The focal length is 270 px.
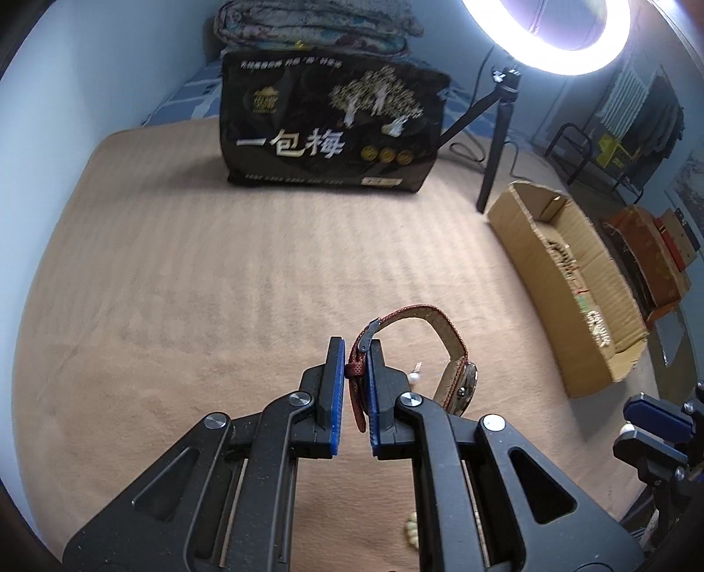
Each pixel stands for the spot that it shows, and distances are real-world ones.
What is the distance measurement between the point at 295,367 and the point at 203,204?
0.643 ft

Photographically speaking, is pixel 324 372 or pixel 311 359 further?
pixel 311 359

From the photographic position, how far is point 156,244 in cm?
21.3

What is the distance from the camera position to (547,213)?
33.8 cm

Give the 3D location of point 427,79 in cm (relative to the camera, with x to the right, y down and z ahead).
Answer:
(7.6, -20.3, 21.7)

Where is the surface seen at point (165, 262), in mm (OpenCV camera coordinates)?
(-172, -14, 206)

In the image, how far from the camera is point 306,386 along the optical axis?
8.8 cm

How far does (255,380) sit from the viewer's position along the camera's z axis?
174mm

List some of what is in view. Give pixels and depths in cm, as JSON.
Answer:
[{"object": "bed", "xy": [197, 286], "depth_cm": 20.2}, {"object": "watch", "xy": [457, 374], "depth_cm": 10.7}]

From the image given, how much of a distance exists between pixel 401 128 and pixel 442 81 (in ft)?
0.238

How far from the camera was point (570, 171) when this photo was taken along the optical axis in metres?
1.447

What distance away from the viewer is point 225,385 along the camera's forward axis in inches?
6.55

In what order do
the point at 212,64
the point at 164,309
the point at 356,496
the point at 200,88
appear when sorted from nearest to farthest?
the point at 356,496 → the point at 164,309 → the point at 200,88 → the point at 212,64

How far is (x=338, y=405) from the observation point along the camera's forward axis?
0.078 meters

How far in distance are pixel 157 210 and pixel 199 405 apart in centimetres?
21.3

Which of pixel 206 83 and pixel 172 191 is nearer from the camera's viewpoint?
pixel 172 191

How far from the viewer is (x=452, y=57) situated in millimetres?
1131

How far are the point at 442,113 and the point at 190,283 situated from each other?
30.2cm
